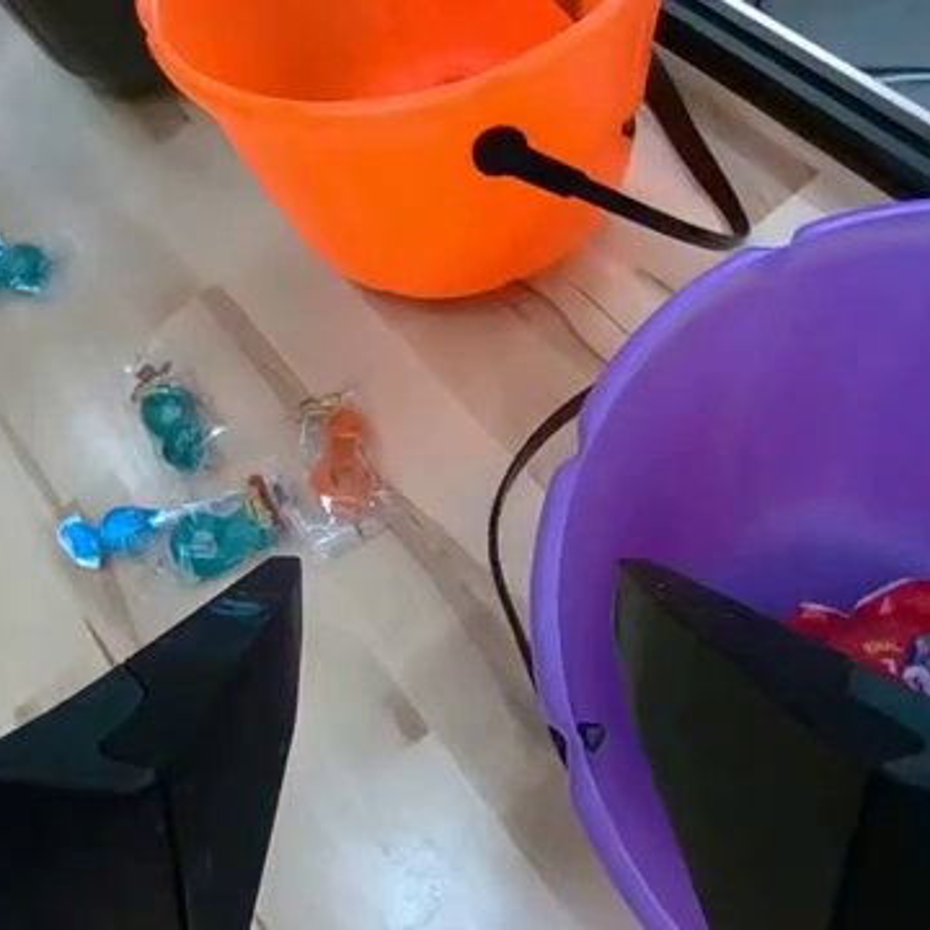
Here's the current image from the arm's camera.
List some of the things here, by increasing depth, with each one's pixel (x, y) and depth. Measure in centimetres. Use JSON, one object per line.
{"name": "orange bucket", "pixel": [362, 120], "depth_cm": 23.4}
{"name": "teal wrapped candy", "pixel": [207, 543], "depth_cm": 33.4}
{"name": "blue wrapped candy", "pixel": [122, 530], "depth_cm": 33.9}
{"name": "orange wrapped candy", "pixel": [342, 476], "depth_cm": 34.0}
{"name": "teal wrapped candy", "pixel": [174, 417], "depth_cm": 36.6}

